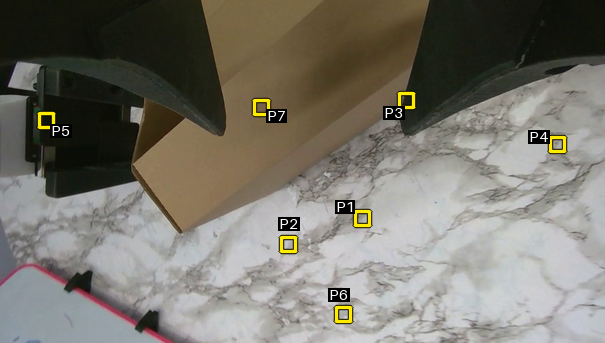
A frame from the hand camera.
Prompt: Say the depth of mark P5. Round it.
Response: ~9 inches

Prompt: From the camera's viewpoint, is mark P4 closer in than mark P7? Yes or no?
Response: no

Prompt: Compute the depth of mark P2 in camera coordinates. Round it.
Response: ~16 inches

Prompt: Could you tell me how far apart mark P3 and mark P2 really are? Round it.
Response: ~12 inches

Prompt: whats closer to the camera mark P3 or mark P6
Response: mark P3

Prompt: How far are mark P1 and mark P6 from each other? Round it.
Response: ~5 inches

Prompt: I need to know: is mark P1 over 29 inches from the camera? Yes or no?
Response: no

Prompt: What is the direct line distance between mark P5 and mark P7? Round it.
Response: ~7 inches

